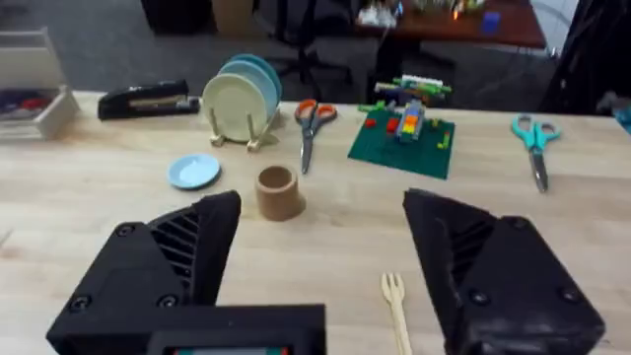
Say the depth of the point at (438, 73).
A) 2516 millimetres B) 803 millimetres C) 1421 millimetres
A
What's the length of the vector from the point at (43, 48) to the point at (438, 73)?
A) 2345 millimetres B) 1317 millimetres
A
What's the depth to the point at (359, 99)?
A) 2356 millimetres B) 4237 millimetres
A
